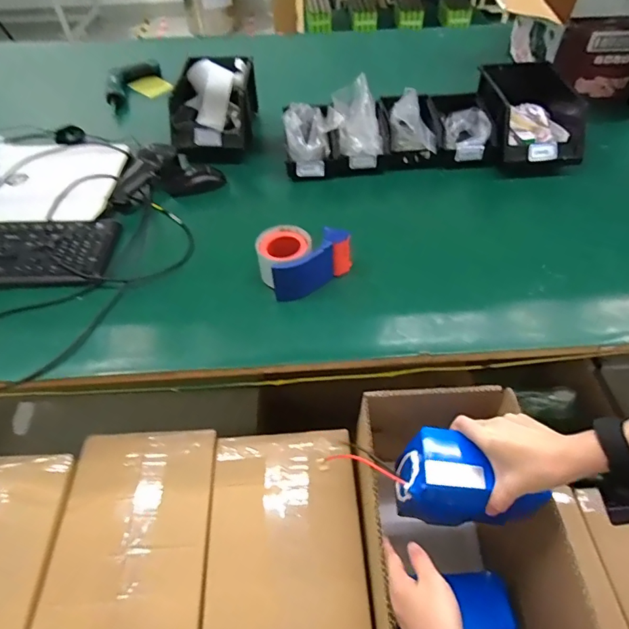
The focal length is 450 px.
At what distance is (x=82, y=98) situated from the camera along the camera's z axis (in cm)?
139.3

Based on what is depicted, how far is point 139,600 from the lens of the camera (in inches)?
22.51

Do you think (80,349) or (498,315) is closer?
(80,349)

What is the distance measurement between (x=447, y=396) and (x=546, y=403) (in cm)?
55.6

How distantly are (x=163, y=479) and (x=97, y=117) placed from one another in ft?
4.125

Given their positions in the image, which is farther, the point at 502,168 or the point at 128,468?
the point at 502,168

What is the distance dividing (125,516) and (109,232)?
48.3 cm

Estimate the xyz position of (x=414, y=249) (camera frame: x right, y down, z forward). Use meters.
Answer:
(0.180, -0.116, 0.810)

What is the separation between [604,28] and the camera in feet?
3.272

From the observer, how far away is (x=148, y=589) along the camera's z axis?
58.1 centimetres

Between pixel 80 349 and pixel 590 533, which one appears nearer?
pixel 80 349

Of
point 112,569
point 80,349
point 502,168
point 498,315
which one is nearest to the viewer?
point 112,569

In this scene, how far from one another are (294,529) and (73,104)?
55.96 inches

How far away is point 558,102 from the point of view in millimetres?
977

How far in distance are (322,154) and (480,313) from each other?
1.556 feet

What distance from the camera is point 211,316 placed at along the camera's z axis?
733 mm

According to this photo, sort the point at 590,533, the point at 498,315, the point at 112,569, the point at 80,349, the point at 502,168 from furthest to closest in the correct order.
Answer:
the point at 502,168 → the point at 590,533 → the point at 498,315 → the point at 80,349 → the point at 112,569

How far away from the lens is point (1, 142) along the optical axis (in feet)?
3.366

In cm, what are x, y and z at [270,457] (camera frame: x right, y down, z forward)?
(-6.4, 21.0, 66.4)

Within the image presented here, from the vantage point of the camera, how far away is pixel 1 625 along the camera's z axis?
58.7 cm

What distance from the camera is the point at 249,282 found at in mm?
770

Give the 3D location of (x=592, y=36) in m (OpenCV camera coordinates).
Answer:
(0.628, -0.628, 1.019)

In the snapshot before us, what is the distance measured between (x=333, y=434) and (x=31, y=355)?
1.531 feet
